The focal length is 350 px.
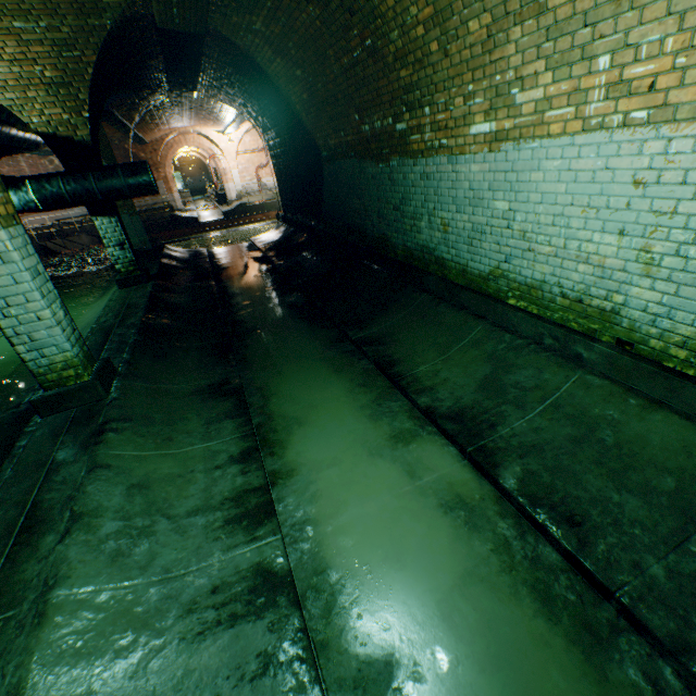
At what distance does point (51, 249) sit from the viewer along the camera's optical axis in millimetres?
20906

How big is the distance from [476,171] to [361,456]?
332 centimetres

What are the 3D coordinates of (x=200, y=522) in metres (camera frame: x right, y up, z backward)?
(-1.12, -1.33, -2.65)

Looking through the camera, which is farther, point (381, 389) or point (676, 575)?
point (381, 389)

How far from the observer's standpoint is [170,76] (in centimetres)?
890

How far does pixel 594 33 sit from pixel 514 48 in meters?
0.72

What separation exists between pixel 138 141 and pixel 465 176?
2223cm

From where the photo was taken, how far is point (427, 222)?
16.5ft

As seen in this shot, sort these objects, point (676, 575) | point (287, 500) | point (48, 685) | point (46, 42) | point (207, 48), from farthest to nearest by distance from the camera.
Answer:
point (207, 48)
point (46, 42)
point (287, 500)
point (676, 575)
point (48, 685)

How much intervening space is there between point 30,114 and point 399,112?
20.8ft

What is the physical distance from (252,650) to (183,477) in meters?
1.53

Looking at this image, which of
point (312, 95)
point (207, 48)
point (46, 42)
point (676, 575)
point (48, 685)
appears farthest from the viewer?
point (207, 48)

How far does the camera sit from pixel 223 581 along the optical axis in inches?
89.4

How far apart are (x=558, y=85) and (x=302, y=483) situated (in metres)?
3.91

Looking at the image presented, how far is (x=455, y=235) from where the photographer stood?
15.0 feet

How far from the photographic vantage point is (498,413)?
10.7 ft

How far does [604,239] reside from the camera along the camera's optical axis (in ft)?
9.38

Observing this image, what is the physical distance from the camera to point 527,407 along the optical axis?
10.6ft

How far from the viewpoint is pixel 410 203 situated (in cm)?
529

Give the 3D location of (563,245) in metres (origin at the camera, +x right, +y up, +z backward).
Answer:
(1.98, 0.94, -3.20)

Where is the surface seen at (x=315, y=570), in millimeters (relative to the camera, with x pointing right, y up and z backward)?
(-222, -1538, -2406)

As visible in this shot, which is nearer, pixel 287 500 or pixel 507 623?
pixel 507 623

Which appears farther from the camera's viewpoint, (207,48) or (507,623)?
(207,48)
